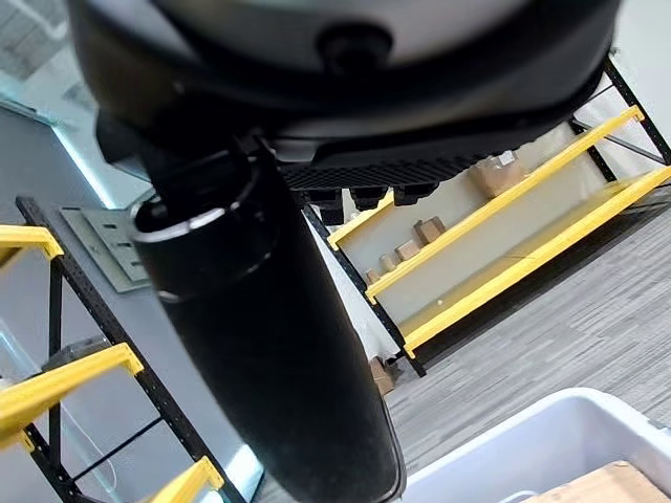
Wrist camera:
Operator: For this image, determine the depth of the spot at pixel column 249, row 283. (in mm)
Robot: Around 68 mm.
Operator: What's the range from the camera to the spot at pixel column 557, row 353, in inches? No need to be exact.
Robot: Around 46 in.
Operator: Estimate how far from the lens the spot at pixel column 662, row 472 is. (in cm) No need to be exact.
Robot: Around 31 cm.
